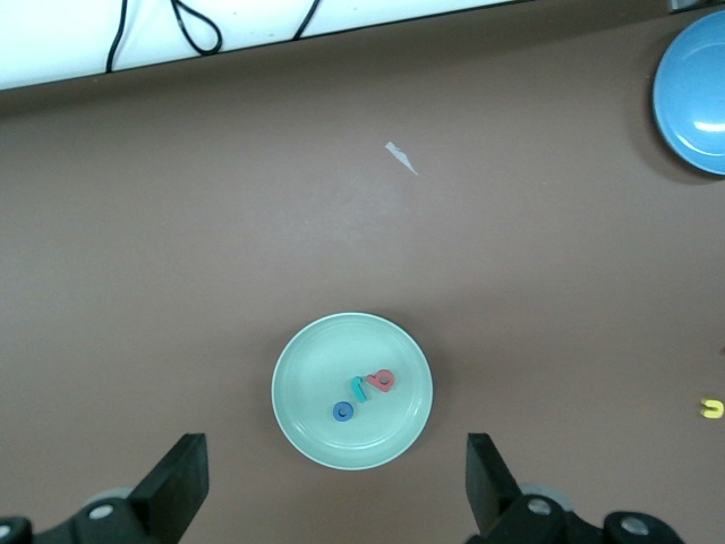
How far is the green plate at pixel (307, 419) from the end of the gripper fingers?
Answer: 0.414 meters
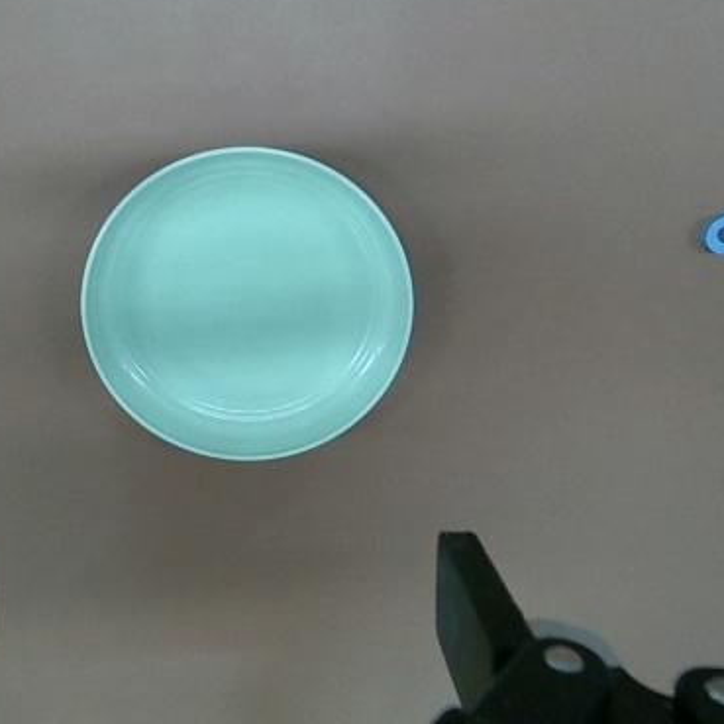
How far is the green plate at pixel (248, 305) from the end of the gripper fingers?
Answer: 0.312 meters
